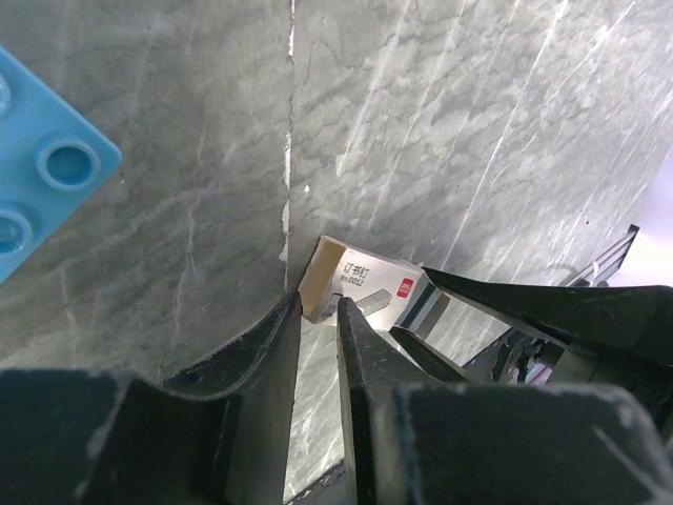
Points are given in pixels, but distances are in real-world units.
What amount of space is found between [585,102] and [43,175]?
30.5 cm

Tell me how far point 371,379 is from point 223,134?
75 millimetres

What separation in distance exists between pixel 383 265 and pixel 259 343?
0.077 meters

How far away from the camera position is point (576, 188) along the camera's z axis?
1.102 feet

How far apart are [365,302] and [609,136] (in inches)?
11.58

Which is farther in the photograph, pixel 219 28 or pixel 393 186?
pixel 393 186

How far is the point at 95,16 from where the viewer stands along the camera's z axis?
0.081m

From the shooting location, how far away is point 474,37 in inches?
6.40

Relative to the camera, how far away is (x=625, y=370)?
0.130 m

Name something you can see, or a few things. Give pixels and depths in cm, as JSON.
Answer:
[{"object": "blue studded plate", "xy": [43, 179], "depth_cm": 6.8}, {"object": "box", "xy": [362, 284], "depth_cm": 16.0}]

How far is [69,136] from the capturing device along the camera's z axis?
6.9cm

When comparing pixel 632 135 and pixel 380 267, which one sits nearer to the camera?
pixel 380 267

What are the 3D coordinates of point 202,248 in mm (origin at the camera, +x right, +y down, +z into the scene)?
(-40, -2, 123)

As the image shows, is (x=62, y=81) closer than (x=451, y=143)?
Yes

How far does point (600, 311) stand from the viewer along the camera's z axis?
0.129 m

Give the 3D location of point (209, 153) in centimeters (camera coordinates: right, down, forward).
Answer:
(-3.4, -2.8, 11.1)

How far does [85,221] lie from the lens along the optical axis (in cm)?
9.7

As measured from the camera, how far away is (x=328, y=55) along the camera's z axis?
0.399 feet
